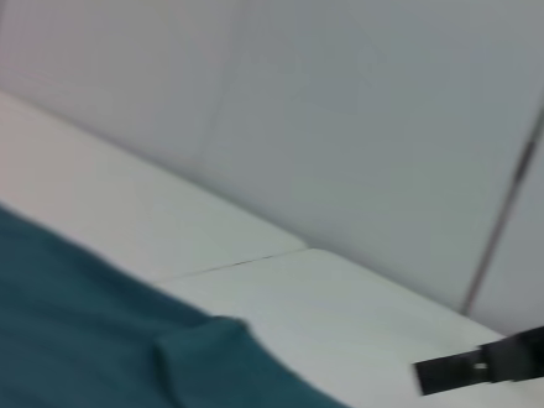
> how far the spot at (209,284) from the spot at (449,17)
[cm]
I'd say 38.9 cm.
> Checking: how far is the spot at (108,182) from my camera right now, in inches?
Approximately 33.8 in.
